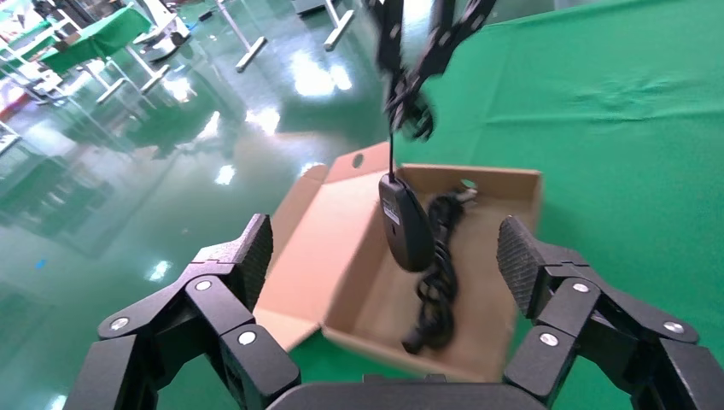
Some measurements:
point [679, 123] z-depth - 41.5 centimeters.
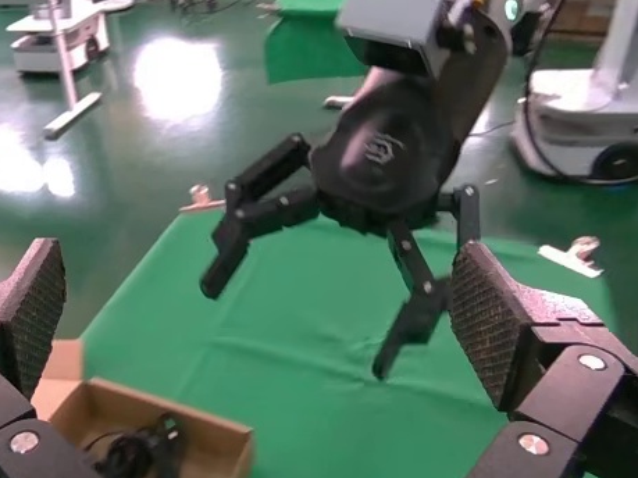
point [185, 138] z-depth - 302.9 centimeters.
